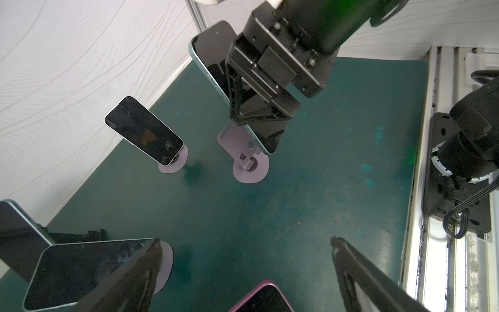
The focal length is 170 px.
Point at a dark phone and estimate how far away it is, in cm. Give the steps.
Location: (130, 119)
Edges: (134, 144), (155, 117)
Span in pixels = √((155 - 134)² + (144 - 117)²) = 34 px
Real span ≈ 6.9 cm
Depth = focal length × real span / span in pixels = 170 × 6.9 / 34 = 34.5 cm
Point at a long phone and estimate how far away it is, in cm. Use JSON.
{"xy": [208, 46], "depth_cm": 18.3}
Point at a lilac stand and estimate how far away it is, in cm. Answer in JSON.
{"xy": [248, 155], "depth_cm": 33.8}
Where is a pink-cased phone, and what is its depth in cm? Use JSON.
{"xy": [267, 283], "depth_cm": 17.3}
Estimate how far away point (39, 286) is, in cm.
22.6
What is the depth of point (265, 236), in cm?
31.6
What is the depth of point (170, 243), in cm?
35.3
